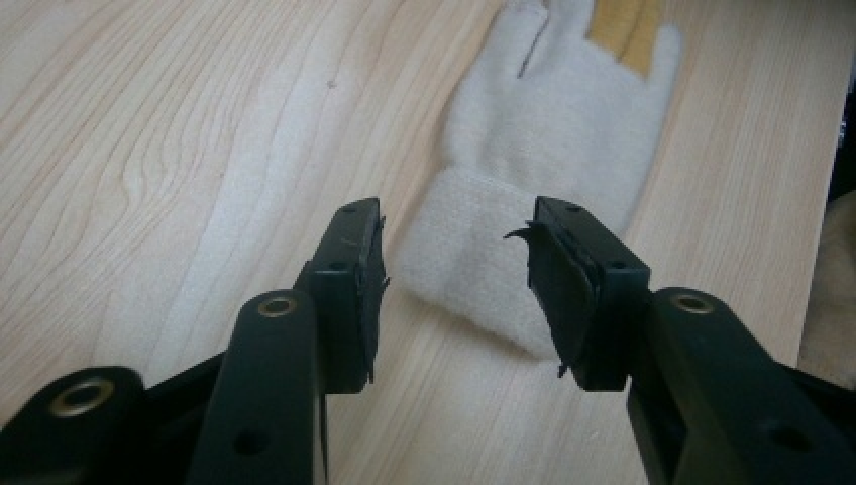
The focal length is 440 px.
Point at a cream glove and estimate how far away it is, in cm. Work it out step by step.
Pixel: (554, 124)
Edge pixels: (445, 135), (635, 202)
Apparent size = √((635 - 445)² + (202 - 135)²) = 201 px
Physical size ≈ 8.4 cm
Distance = focal length × physical size / apparent size = 440 × 8.4 / 201 = 18.4 cm
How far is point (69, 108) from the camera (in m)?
0.18
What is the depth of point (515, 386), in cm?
16.9
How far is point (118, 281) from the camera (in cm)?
16.2
